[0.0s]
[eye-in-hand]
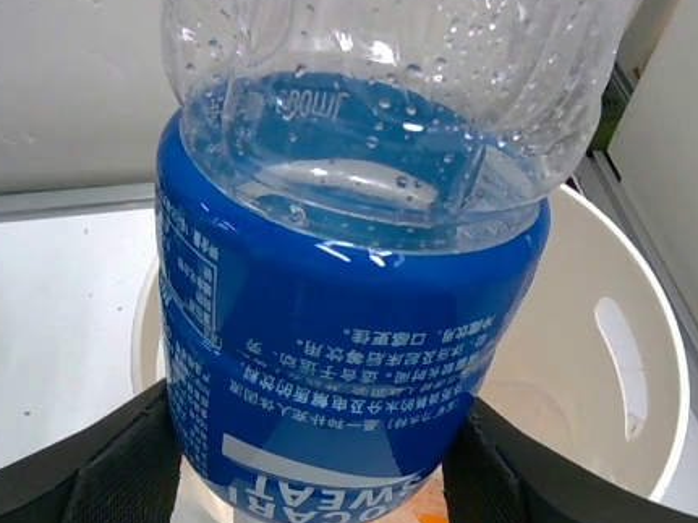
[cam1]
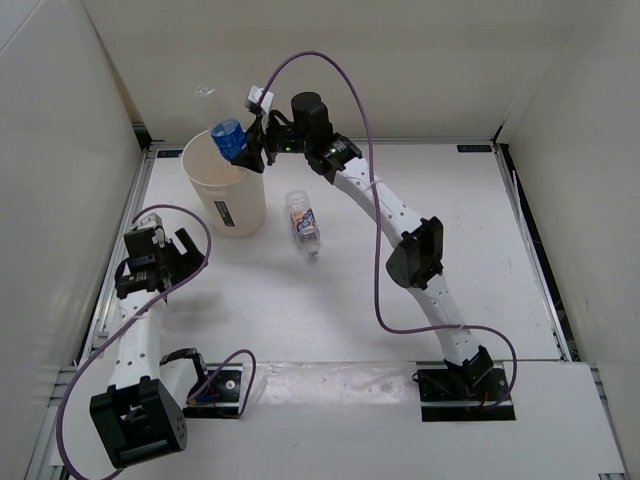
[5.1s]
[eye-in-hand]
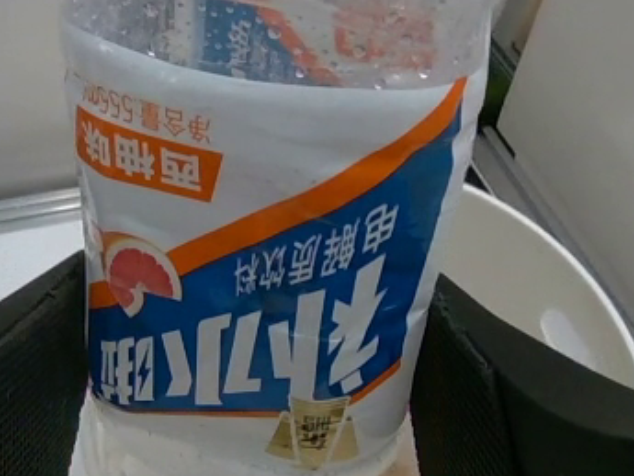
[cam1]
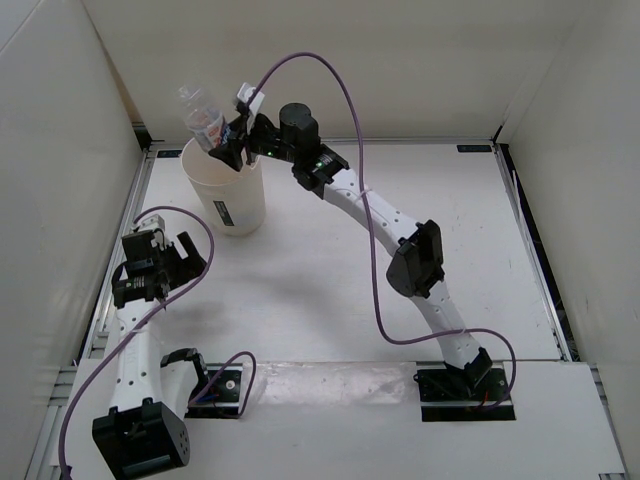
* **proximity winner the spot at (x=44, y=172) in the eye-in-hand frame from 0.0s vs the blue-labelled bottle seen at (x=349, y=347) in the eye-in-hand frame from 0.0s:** The blue-labelled bottle seen at (x=349, y=347) in the eye-in-hand frame from 0.0s.
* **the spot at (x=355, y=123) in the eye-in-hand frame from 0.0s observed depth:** 10.9cm.
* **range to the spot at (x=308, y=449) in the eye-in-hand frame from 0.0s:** 10.7cm.
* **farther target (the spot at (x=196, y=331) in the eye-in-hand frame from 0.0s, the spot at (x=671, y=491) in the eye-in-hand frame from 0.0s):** The spot at (x=671, y=491) in the eye-in-hand frame from 0.0s.
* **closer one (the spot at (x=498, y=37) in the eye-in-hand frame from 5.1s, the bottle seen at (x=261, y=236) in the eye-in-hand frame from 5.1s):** The bottle seen at (x=261, y=236) in the eye-in-hand frame from 5.1s.
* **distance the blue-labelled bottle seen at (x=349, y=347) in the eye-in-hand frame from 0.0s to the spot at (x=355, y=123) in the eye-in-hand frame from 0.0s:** 3.9cm.
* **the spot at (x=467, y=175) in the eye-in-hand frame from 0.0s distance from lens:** 10.7cm.
